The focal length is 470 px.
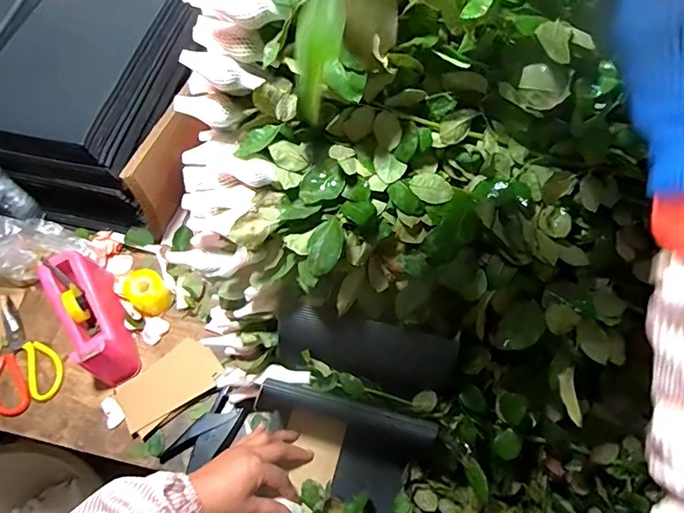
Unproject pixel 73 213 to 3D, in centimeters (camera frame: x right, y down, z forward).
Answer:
(-51.3, -8.2, 89.5)

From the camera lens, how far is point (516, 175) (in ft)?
1.621

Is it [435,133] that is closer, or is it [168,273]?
[435,133]

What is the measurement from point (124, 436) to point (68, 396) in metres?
0.123

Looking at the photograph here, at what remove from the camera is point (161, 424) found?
72.0cm

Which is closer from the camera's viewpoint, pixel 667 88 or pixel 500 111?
pixel 667 88

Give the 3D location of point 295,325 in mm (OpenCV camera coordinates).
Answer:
(-55, 82, 558)

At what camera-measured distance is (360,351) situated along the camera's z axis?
1.899 ft

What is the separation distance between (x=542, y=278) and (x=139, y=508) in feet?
1.587

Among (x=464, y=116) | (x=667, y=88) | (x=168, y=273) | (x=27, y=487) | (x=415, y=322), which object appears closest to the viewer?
(x=667, y=88)

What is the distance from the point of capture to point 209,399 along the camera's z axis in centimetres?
74.1

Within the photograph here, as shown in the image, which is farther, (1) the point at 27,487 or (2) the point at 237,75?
(1) the point at 27,487

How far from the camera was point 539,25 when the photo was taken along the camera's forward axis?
16.05 inches

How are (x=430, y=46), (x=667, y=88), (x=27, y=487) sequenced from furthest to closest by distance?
1. (x=27, y=487)
2. (x=430, y=46)
3. (x=667, y=88)

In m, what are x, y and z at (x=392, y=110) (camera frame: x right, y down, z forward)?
(0.050, -0.146, 0.473)

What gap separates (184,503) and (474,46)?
548 millimetres

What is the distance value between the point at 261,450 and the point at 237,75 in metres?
0.442

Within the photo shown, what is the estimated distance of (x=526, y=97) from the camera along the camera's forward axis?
0.438m

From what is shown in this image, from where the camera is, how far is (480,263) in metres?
0.504

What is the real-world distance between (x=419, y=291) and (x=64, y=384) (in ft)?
2.025

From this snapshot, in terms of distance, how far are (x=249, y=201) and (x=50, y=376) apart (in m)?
0.531

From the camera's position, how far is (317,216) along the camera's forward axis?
19.36 inches

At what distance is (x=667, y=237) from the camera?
25.4 cm
